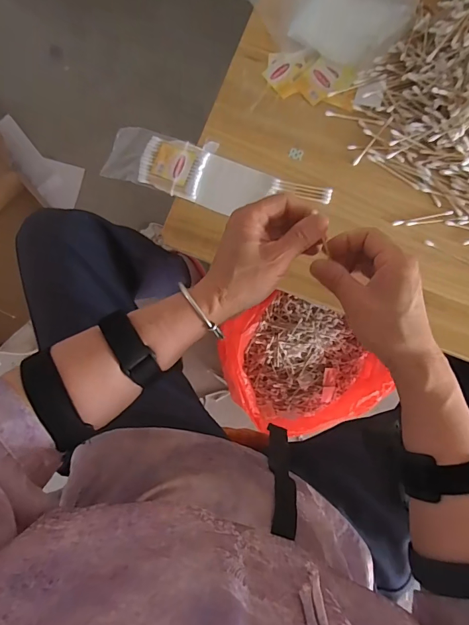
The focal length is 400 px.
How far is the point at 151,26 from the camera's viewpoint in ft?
3.369

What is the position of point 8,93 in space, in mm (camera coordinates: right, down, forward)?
(-573, -555, 1026)

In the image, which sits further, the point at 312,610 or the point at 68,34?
the point at 68,34

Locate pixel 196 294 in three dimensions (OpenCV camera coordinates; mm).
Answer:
(-31, -15, 332)

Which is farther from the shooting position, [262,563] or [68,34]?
[68,34]

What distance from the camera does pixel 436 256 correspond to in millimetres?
479

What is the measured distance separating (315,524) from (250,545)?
0.437ft

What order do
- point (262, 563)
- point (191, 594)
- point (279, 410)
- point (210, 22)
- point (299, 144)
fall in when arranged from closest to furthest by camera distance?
point (191, 594) < point (262, 563) < point (299, 144) < point (279, 410) < point (210, 22)

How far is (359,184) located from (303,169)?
70 millimetres

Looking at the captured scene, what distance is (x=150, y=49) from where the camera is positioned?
1016 mm

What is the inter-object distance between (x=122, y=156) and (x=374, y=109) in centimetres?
30.9

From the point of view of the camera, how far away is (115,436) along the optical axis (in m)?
0.414

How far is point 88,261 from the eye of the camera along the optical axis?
0.543 m

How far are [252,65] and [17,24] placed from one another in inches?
36.04

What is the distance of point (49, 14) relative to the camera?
105.3 cm

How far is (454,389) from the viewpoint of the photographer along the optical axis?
0.307 metres

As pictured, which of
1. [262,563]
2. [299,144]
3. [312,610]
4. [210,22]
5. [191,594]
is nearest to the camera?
[191,594]

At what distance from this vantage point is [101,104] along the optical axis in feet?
3.313

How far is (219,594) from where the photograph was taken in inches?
8.03

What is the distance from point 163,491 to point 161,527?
90 mm

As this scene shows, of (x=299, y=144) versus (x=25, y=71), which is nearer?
(x=299, y=144)

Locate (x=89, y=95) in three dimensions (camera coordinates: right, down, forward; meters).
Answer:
(-0.365, -0.544, 1.014)

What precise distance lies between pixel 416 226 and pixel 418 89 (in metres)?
0.150
